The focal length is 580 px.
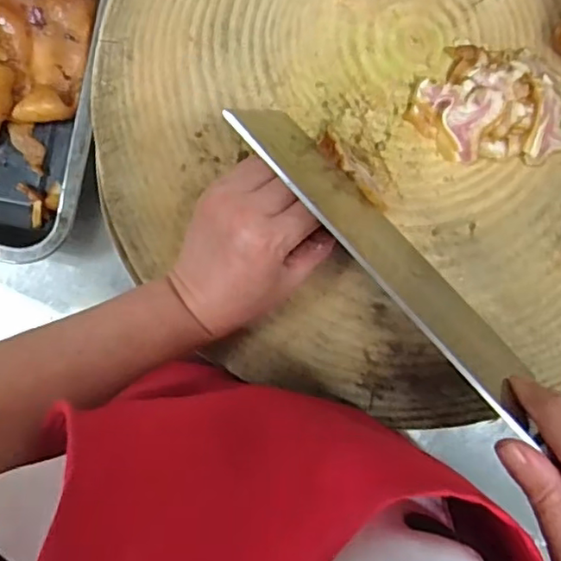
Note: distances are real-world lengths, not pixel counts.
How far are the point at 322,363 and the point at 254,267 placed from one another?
0.371 feet

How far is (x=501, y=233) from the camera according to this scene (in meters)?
0.429

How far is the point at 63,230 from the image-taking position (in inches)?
17.11

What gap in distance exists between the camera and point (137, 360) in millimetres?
344

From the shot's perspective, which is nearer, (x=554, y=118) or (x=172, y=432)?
(x=172, y=432)

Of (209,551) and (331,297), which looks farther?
(331,297)

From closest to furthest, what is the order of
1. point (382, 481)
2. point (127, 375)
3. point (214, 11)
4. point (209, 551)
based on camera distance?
point (209, 551) → point (382, 481) → point (127, 375) → point (214, 11)

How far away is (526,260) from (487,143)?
9.1 cm

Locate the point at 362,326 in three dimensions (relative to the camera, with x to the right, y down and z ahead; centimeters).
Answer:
(6.0, 3.3, 42.5)

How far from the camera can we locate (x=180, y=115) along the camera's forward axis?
15.86 inches

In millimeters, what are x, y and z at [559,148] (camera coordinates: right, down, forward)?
(208, -98, 426)

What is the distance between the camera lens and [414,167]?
421 millimetres

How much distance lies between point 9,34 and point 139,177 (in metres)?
0.182

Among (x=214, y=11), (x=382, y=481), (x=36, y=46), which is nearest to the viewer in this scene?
(x=382, y=481)

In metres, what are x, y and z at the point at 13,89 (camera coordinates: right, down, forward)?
(-0.218, -0.156, 0.457)

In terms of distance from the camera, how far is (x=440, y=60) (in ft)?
1.366

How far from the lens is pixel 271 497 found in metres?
0.194

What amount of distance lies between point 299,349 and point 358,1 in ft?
0.844

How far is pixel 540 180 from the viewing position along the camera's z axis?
43.0 cm

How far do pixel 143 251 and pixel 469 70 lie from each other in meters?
0.268

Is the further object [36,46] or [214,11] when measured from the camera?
[36,46]

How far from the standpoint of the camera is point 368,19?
1.345 ft

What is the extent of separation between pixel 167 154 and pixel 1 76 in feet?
0.532
